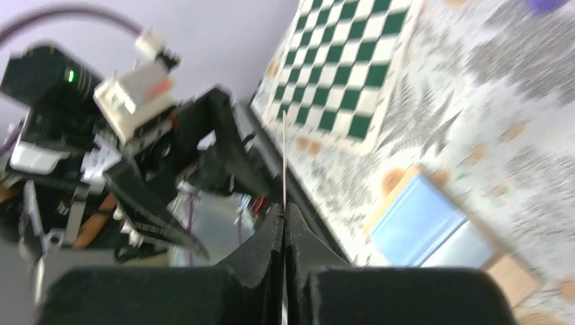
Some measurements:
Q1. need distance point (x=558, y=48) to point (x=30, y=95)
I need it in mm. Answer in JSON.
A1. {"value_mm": 443}

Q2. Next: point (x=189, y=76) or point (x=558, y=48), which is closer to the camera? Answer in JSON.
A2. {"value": "point (x=558, y=48)"}

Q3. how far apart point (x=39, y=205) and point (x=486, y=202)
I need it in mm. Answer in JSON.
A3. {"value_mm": 882}

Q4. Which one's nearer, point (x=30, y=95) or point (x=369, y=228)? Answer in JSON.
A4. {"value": "point (x=30, y=95)"}

